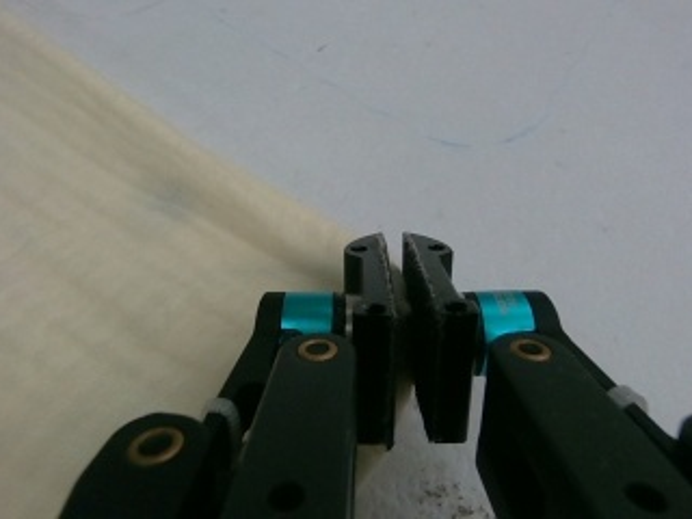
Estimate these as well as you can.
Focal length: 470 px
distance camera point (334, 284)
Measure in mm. Roughly 100 mm from the viewpoint.
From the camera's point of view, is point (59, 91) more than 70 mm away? yes
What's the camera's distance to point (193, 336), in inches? Depth: 4.1 in.
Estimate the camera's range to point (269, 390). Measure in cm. I'd estimate 6.0 cm.
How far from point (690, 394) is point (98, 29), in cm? My estimate is 20.1 cm.
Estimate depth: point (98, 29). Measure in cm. Close to 15.2 cm.
